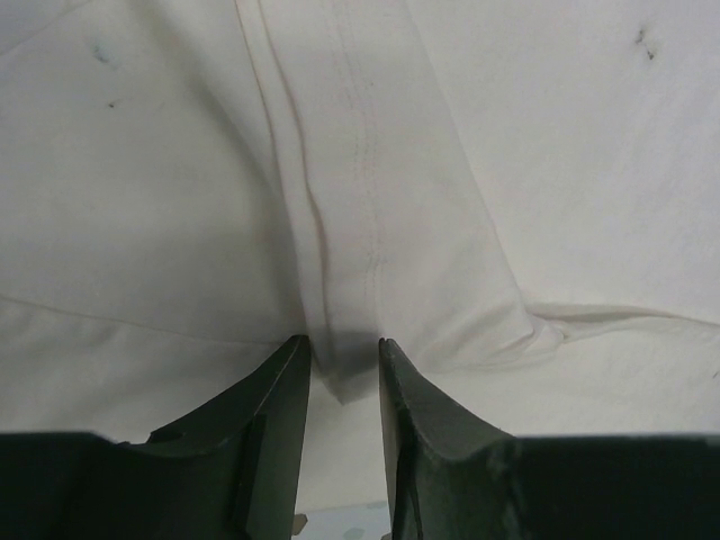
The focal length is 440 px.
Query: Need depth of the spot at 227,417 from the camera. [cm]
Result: 8.1 centimetres.
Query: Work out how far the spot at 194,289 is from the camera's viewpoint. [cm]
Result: 13.2 centimetres.
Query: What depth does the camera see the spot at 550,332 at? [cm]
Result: 17.8 centimetres.
